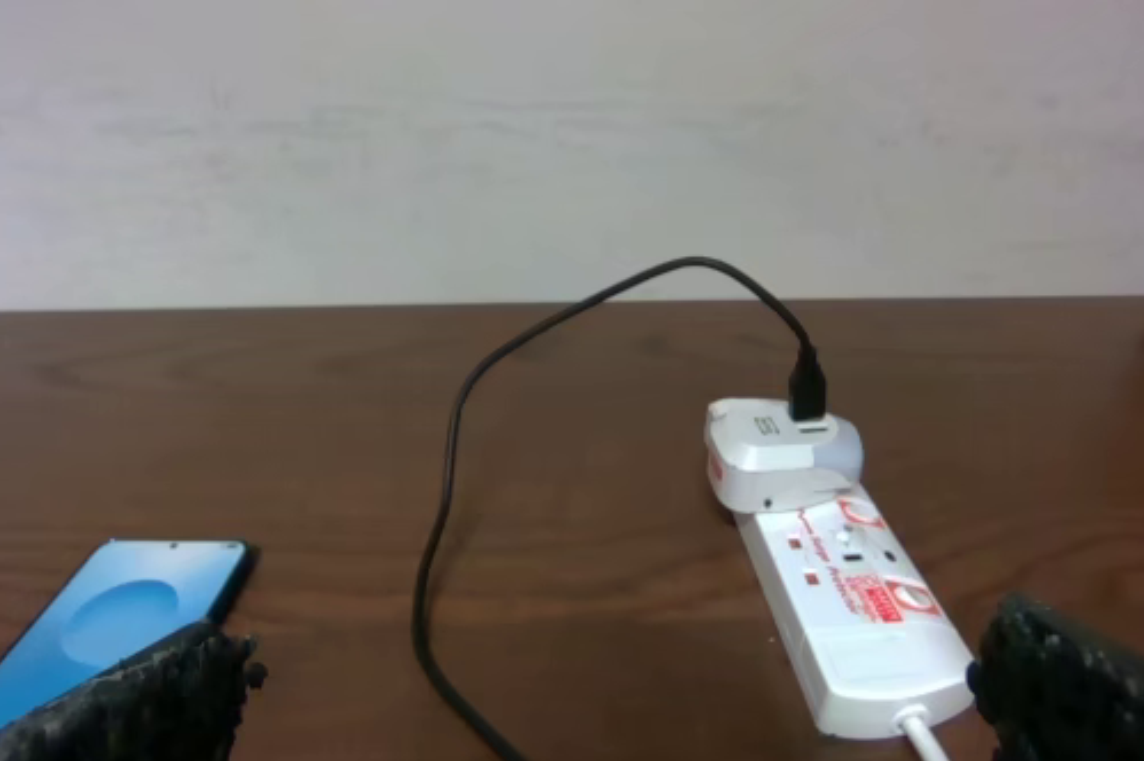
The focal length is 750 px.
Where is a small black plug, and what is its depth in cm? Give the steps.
Location: (805, 381)
Edge pixels: (806, 347), (806, 420)
Apparent span = 420 - 347 = 73 px
True span ~ 3.5 cm
Depth = focal length * true span / apparent span = 750 * 3.5 / 73 = 36.0 cm
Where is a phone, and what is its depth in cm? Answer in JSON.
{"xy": [147, 585], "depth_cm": 33.0}
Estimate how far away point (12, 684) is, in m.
0.29
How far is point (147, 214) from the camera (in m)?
0.57
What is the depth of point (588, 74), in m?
0.54
